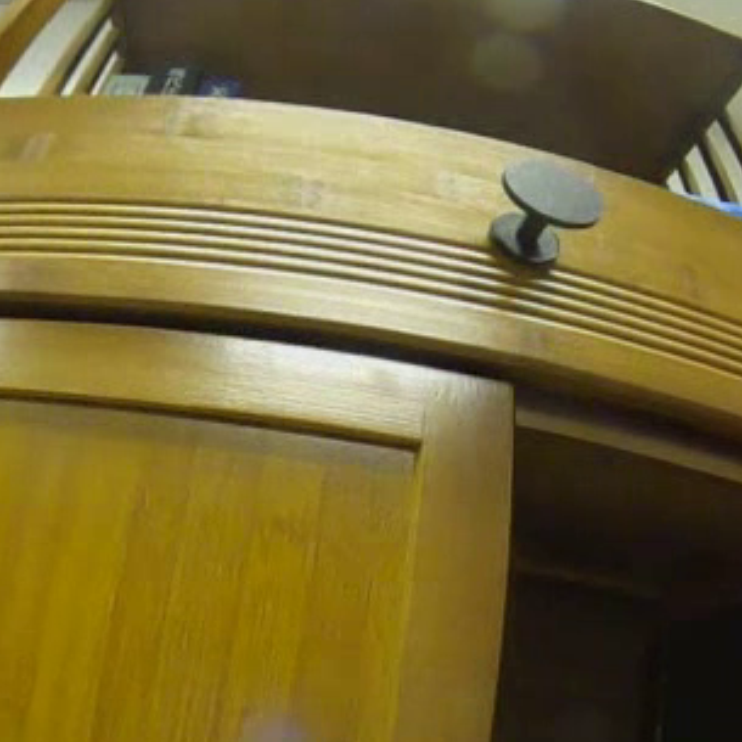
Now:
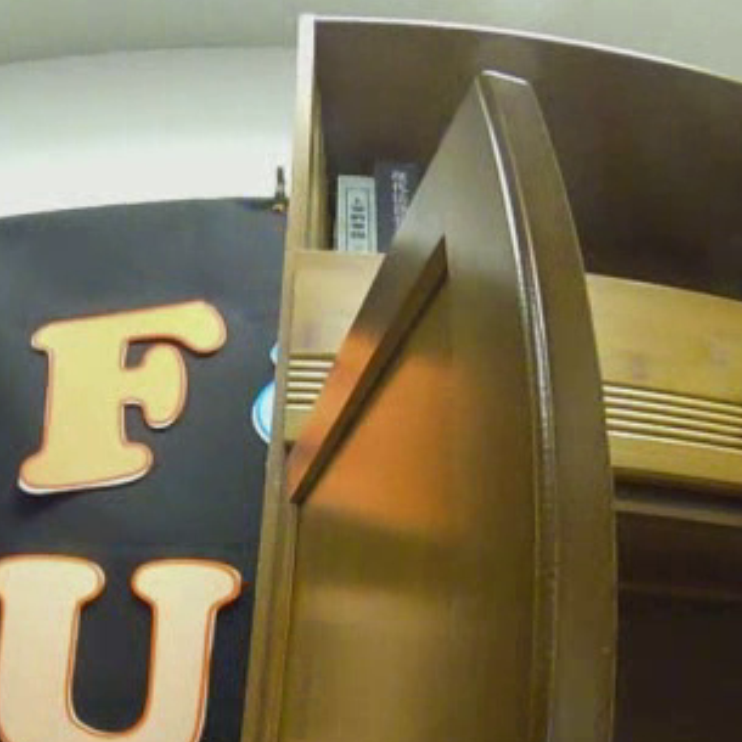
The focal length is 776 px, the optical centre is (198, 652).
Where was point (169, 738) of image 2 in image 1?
out of view
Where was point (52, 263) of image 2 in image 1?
out of view
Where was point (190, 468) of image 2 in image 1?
out of view
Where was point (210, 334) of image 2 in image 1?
hidden
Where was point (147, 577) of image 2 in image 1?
out of view
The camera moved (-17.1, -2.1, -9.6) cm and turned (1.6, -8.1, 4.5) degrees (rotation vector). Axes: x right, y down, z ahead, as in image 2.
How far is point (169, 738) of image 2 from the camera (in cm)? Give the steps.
In image 1: out of view, so can't triangulate
Estimated depth ≈ 88.0 cm
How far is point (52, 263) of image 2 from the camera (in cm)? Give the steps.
In image 1: out of view, so can't triangulate
Estimated depth ≈ 100.2 cm
